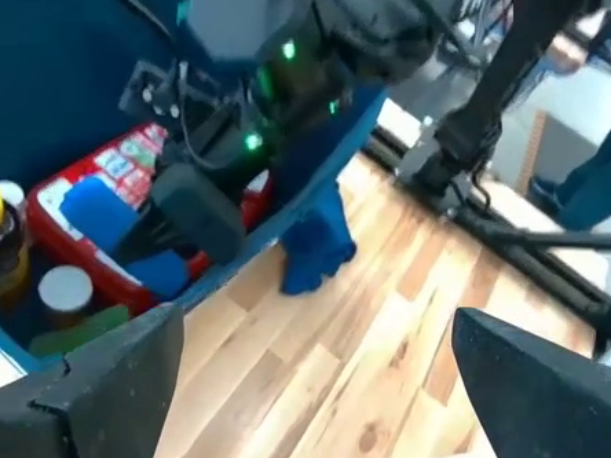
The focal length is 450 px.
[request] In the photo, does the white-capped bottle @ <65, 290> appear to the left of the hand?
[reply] yes
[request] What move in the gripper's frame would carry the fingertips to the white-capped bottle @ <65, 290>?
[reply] 0.213 metres left, then 0.118 metres down, then 0.273 metres forward
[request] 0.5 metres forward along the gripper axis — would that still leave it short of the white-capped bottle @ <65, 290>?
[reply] no
